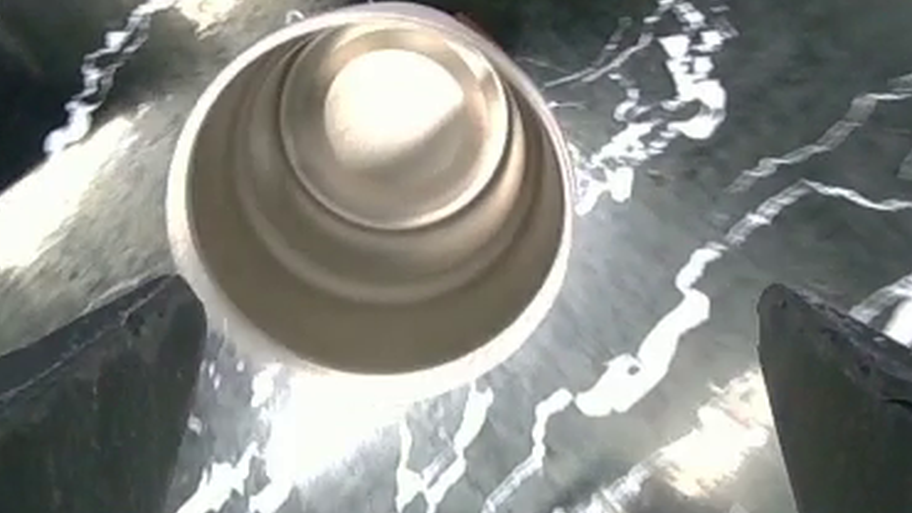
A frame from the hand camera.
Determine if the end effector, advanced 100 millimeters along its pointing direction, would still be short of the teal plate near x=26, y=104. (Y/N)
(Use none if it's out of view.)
none
Robot, is the brown-cream cup near x=370, y=225 under 200 millimeters from your finger tips? (Y/N)
(Use none if it's out of view.)
Y
